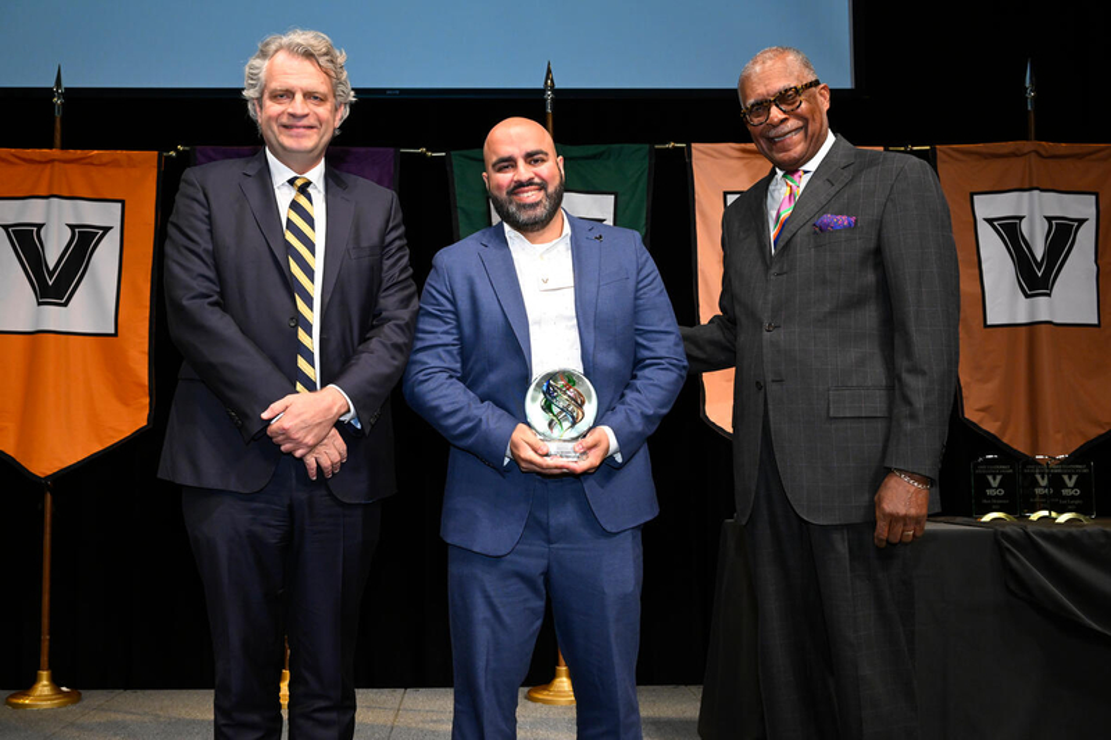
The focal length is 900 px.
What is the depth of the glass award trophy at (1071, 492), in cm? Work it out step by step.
Edge pixels: (1071, 461), (1071, 512)
Real size ≈ 15.8 cm
Size in the image = 512 − 461 = 51 px
Depth = focal length × real size ÷ size in the image = 900 × 15.8 ÷ 51 = 278.8 cm
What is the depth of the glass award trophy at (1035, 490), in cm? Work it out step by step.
Edge pixels: (1031, 460), (1031, 513)
Real size ≈ 16.7 cm
Size in the image = 513 − 460 = 53 px
Depth = focal length × real size ÷ size in the image = 900 × 16.7 ÷ 53 = 283.6 cm
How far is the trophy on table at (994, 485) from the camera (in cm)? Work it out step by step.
Edge pixels: (994, 454), (994, 512)
Real size ≈ 18.1 cm
Size in the image = 512 − 454 = 58 px
Depth = focal length × real size ÷ size in the image = 900 × 18.1 ÷ 58 = 280.9 cm
